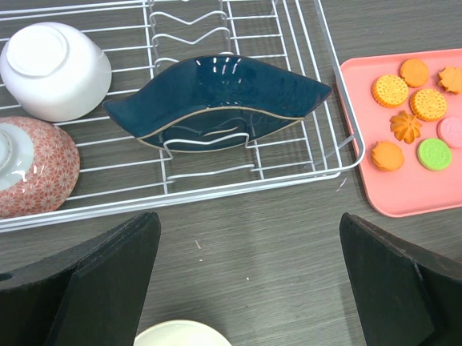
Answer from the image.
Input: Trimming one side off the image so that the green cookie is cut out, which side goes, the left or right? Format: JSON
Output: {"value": "right"}
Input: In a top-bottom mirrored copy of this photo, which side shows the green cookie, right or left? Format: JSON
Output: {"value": "right"}
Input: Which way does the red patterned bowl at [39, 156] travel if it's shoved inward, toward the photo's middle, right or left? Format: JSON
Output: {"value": "right"}
